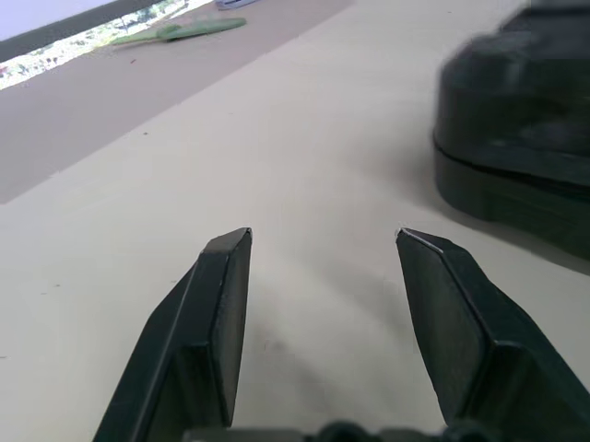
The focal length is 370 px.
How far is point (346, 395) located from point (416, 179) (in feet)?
0.331

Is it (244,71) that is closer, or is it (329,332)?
(329,332)

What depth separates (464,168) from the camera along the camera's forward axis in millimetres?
137

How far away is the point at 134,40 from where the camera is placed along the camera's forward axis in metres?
0.518

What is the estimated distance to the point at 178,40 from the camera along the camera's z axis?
1.536 ft

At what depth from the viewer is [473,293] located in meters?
0.066

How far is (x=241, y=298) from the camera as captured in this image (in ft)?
0.301

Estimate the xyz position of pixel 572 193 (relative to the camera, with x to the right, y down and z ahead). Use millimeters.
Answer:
(89, -9, 115)

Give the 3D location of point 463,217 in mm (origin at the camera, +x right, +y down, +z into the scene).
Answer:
(67, -2, 144)

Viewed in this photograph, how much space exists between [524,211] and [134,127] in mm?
258

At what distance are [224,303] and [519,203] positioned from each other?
114mm

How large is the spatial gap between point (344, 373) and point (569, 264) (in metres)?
0.088

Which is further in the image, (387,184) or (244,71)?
(244,71)

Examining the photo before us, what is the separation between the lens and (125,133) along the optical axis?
26.8 centimetres

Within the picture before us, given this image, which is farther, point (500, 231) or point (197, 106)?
point (197, 106)

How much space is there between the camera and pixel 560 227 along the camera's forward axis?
0.123 meters

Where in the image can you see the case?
(517, 138)

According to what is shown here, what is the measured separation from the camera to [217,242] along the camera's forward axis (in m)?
0.088
